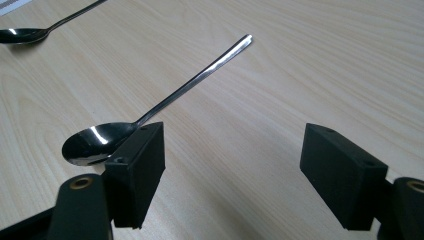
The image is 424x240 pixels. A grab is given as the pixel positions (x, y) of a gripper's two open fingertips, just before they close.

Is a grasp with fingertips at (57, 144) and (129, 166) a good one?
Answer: Yes

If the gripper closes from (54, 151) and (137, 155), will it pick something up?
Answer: Yes

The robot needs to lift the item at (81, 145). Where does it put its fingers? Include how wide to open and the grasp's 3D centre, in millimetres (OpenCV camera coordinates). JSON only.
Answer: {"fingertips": [[71, 132], [130, 154]], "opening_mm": 55, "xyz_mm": [-85, 18, 164]}

